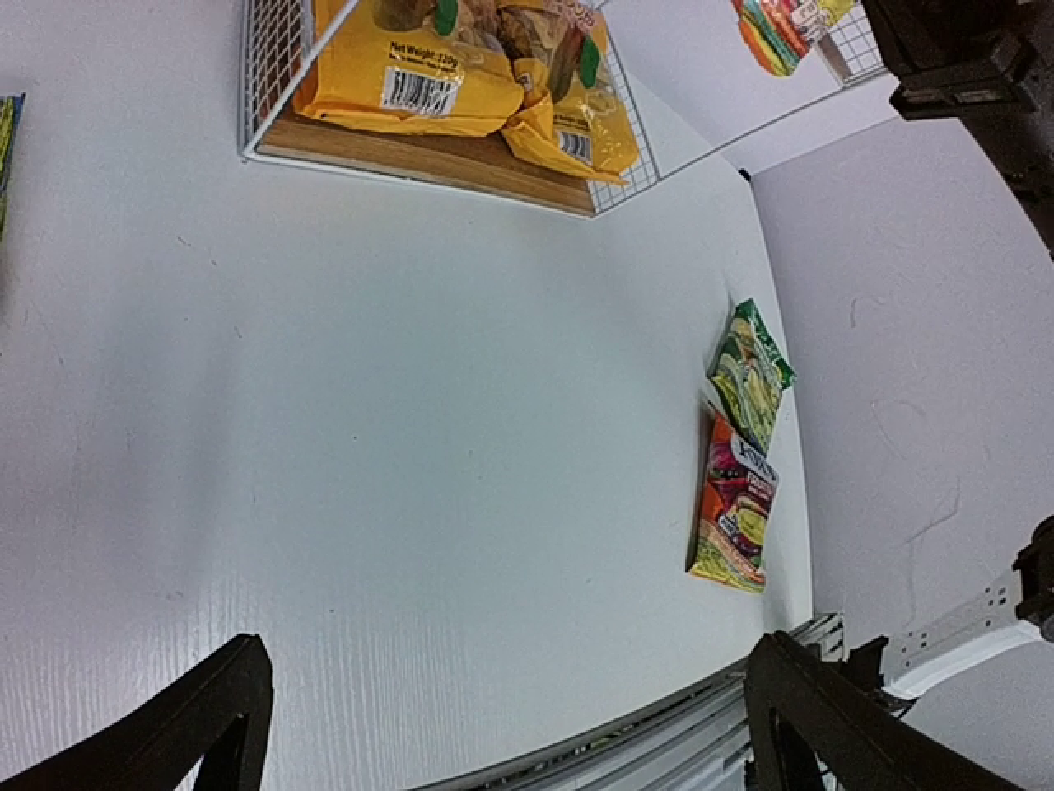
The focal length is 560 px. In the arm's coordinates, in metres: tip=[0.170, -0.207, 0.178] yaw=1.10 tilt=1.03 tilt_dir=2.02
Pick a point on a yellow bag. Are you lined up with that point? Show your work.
Yellow bag: at (412, 66)
Going straight down, the gripper lands at: (222, 593)
Offset right in the image ≈ 0.027 m
Offset up in the image ≈ 0.258 m
Image right, in the arm's axes = (cos(yaw), sin(yaw)) = (cos(1.10), sin(1.10)) = (0.454, 0.891)
Image up, in the arm's axes = (-sin(yaw), cos(yaw)) = (-0.891, 0.454)
Move = offset right × image right + offset up × image up = 0.027 × (0.454, 0.891) + 0.258 × (-0.891, 0.454) = (-0.218, 0.141) m
New position = tip + move = (0.170, -0.207) + (-0.218, 0.141) = (-0.048, -0.066) m
Distance to move = √((-0.218)² + 0.141²) = 0.260 m
Lined up (within 0.02 m)? 0.260 ≥ 0.02, so no
